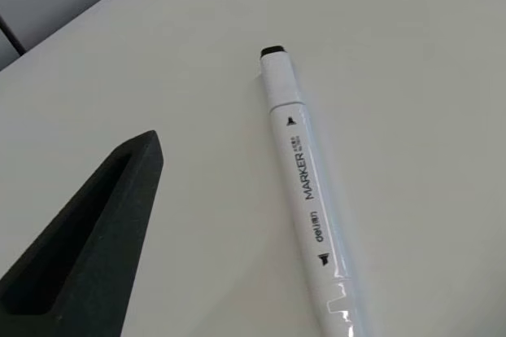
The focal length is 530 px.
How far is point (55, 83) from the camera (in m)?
0.26
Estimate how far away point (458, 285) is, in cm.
19.1
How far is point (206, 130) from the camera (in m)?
0.24
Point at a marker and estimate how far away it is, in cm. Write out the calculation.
Pixel: (335, 299)
Opposite edges: (295, 229), (334, 218)
Apparent size = √((334 - 295)² + (229 - 218)²) = 41 px
Physical size ≈ 1.5 cm
Distance = focal length × physical size / apparent size = 530 × 1.5 / 41 = 19.4 cm
